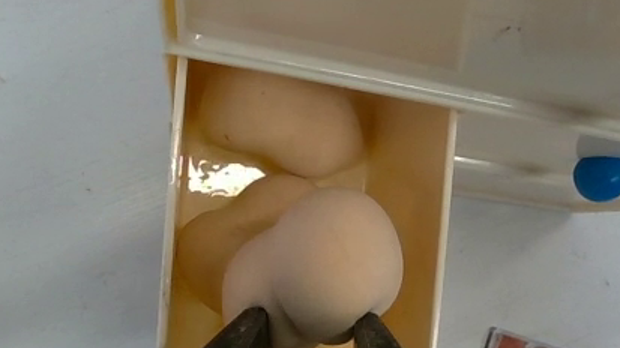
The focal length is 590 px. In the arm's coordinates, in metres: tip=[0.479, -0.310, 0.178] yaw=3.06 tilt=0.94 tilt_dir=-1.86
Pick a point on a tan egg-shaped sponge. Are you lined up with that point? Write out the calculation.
Tan egg-shaped sponge: pixel (320, 261)
Going straight down, the gripper lands at: (309, 325)
Gap right in the image ≈ 0.001 m
Gap up in the image ≈ 0.016 m
Image right, in the arm's axes = (cos(yaw), sin(yaw)) = (cos(3.06), sin(3.06)) = (-0.997, 0.082)
Image up, in the arm's axes = (-sin(yaw), cos(yaw)) = (-0.082, -0.997)
Move = gap right · image right + gap up · image up = 0.001 · (-0.997, 0.082) + 0.016 · (-0.082, -0.997) = (-0.002, -0.016) m
Goal = tip + move = (0.479, -0.310) + (-0.002, -0.016) = (0.477, -0.326) m
Distance to move = √((-0.002)² + (-0.016)²) = 0.016 m
Lined up (within 0.02 m)? 0.016 < 0.02, so yes
